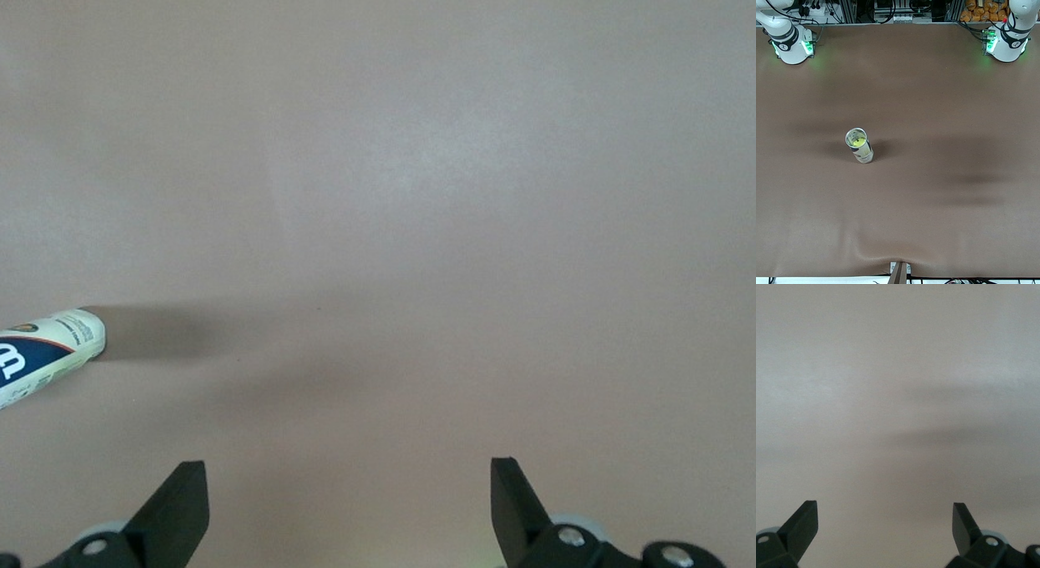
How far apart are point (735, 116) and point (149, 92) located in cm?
74.8

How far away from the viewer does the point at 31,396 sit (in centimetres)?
64.9

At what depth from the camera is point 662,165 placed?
625mm

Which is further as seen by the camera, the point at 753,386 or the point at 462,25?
the point at 753,386

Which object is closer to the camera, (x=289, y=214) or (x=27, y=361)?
(x=27, y=361)

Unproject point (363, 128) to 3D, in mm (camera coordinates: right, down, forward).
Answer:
(-17, -197, 612)

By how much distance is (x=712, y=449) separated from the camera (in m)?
0.680

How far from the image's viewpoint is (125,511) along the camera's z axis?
2.213ft

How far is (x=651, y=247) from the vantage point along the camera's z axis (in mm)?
639

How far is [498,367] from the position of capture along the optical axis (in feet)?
2.157

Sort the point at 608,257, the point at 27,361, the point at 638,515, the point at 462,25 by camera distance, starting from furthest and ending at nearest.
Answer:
the point at 638,515, the point at 608,257, the point at 462,25, the point at 27,361

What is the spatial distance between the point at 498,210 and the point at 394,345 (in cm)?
22.5

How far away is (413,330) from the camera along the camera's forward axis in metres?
0.648

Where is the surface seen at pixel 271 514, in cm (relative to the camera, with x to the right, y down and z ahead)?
(-15.1, 32.7, 68.0)

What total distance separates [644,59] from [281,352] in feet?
1.976

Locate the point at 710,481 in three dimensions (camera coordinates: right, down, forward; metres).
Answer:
(0.484, 0.287, 0.687)

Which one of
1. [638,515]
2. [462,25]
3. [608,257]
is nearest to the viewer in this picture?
[462,25]

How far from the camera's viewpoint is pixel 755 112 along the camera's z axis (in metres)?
0.617

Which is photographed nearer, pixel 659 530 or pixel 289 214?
pixel 289 214

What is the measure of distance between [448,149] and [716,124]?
0.350 m

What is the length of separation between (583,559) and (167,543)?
0.328 ft

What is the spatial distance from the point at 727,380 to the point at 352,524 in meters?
0.569

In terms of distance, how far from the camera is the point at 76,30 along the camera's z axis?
59.0 centimetres
